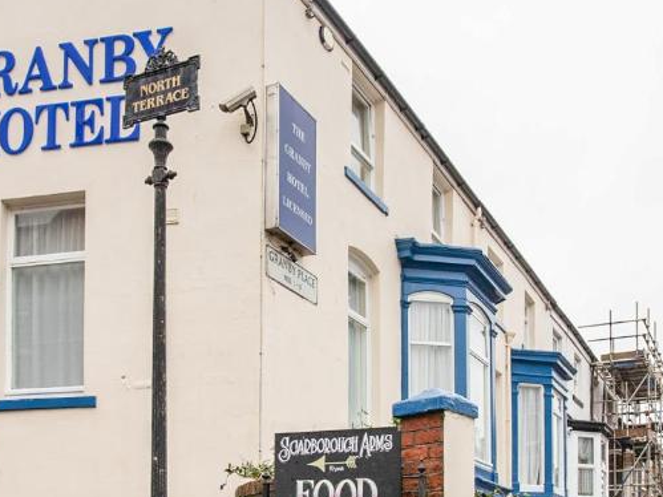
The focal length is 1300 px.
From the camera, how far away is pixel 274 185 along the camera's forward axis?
43.2ft

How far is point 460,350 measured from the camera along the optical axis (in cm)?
1906

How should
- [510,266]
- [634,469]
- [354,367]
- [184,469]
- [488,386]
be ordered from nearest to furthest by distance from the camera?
[184,469], [354,367], [488,386], [510,266], [634,469]

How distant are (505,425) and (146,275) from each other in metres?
14.2

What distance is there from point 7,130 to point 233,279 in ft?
10.3

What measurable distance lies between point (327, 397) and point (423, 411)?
6.24 m

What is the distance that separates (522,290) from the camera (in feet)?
91.5

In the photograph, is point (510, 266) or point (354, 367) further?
point (510, 266)

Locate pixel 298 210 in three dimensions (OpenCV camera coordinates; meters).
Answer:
(-0.35, -0.40, 13.69)

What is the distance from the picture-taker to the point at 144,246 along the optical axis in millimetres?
13355

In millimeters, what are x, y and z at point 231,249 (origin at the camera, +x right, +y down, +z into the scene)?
(-1007, 7, 13101)

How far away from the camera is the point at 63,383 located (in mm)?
13682

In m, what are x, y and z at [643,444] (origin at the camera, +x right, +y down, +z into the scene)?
(11.85, 7.46, 50.04)

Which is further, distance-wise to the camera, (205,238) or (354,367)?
(354,367)

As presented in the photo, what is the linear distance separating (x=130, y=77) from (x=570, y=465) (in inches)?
1156

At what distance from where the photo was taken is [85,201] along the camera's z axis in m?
13.7

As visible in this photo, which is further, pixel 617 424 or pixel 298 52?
pixel 617 424

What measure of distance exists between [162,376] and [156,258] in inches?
34.8

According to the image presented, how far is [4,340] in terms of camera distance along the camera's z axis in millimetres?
13821

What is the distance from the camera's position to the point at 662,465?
52.5m

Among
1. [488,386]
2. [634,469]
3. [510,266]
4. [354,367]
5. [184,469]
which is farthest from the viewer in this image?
[634,469]

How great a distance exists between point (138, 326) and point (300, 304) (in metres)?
1.87

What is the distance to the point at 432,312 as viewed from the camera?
19.0 meters
